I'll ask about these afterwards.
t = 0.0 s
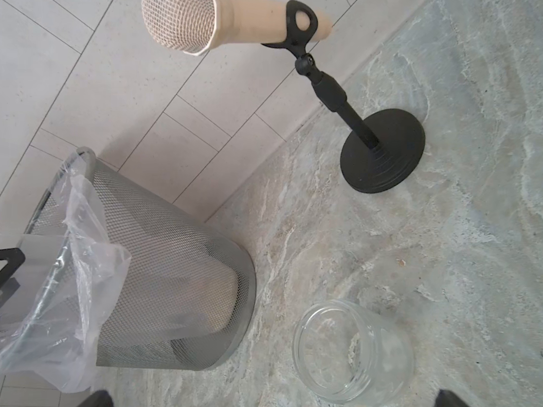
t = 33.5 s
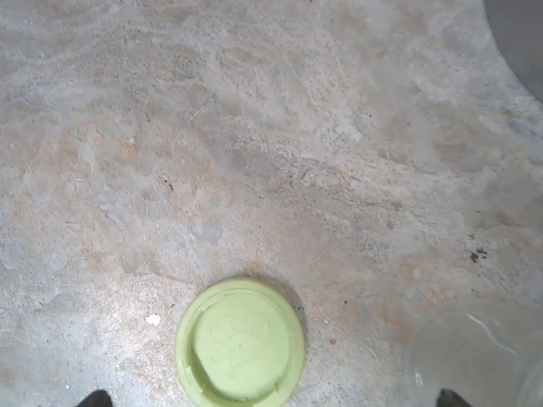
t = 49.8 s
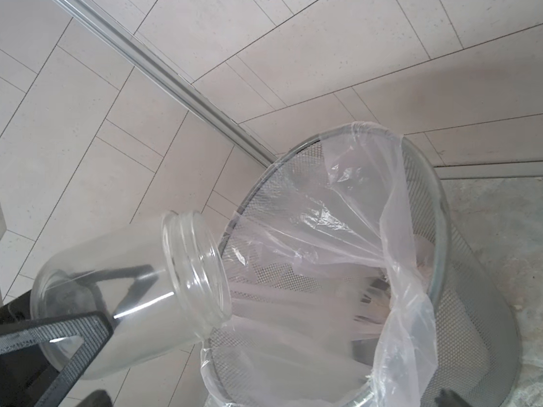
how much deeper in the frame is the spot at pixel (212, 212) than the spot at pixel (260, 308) 41.0 cm
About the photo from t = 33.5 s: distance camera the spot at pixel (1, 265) 21.4 cm
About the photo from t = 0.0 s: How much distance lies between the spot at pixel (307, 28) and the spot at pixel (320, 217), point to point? 24.3 cm
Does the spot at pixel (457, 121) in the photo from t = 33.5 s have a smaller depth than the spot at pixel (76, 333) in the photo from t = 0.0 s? Yep
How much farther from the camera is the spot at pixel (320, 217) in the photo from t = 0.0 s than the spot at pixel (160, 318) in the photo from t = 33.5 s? 27.7 cm
